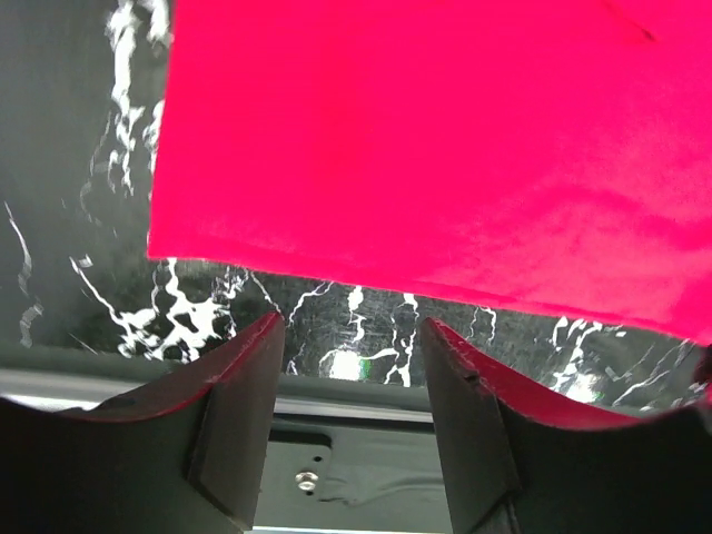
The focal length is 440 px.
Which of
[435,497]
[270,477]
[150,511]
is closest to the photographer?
[150,511]

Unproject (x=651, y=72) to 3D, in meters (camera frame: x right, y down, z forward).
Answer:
(0.141, -0.095, 0.206)

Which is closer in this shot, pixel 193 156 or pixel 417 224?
pixel 193 156

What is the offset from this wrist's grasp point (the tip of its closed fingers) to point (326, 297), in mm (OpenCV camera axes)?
(-16, -4, 107)

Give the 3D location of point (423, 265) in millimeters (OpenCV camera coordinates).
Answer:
(38, -3, 249)

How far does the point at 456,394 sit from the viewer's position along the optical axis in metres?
0.106

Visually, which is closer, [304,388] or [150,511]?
[150,511]

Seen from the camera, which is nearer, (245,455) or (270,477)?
(245,455)

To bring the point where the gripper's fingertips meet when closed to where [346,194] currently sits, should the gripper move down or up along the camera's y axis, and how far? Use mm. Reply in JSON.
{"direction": "up", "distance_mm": 59}

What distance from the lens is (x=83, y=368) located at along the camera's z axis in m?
0.268

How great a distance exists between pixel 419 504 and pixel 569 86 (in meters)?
0.324

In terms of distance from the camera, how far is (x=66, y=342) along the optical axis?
0.845 feet

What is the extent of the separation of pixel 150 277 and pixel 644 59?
275mm

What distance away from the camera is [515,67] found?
20.1 centimetres

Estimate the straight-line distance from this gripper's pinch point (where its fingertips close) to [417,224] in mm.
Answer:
104

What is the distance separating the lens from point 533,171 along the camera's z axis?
8.90 inches

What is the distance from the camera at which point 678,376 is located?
0.312 m

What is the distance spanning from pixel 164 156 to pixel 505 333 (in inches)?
8.81

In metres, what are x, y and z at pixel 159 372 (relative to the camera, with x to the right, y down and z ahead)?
(-0.126, 0.064, 0.274)

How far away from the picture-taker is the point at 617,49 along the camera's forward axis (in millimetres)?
200

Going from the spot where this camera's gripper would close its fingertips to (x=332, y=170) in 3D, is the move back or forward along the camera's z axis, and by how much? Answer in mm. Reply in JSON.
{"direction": "forward", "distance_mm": 69}

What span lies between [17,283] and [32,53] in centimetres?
12.2

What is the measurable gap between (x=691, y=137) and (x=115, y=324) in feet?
1.096

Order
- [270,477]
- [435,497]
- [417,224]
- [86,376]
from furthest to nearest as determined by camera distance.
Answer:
[435,497]
[270,477]
[86,376]
[417,224]

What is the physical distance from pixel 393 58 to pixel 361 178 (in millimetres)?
57

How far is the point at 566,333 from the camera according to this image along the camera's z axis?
28.4 centimetres

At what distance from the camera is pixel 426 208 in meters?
0.232
